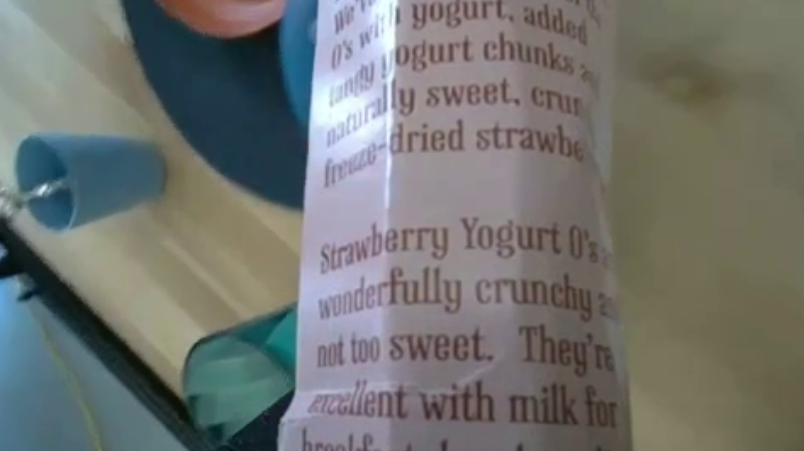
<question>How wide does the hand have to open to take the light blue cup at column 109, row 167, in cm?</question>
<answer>about 7.0 centimeters</answer>
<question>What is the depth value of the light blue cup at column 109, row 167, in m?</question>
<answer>about 0.443 meters</answer>
